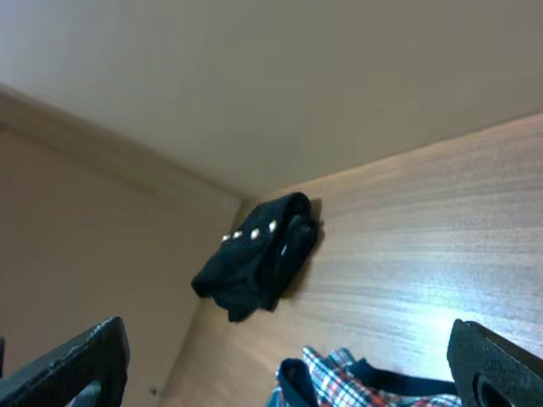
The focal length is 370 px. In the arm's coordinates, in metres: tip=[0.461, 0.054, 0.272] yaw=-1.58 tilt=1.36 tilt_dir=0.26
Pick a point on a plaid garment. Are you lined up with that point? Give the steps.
Plaid garment: pixel (339, 390)
Going straight down, the gripper lands: right of the picture
Offset right in the picture ≈ -0.183 m
Offset up in the picture ≈ 0.079 m
Picture right, in the arm's axes = (cos(yaw), sin(yaw)) = (cos(-1.58), sin(-1.58)) = (-0.009, -1.000)
Picture up, in the arm's axes = (-sin(yaw), cos(yaw)) = (1.000, -0.009)
Move = offset right × picture right + offset up × picture up = -0.183 × (-0.009, -1.000) + 0.079 × (1.000, -0.009) = (0.081, 0.182) m
Goal = tip + move = (0.461, 0.054) + (0.081, 0.182) = (0.542, 0.236) m
Distance to move = √(0.081² + 0.182²) = 0.199 m
Lined up (within 0.02 m)? 0.199 ≥ 0.02, so no
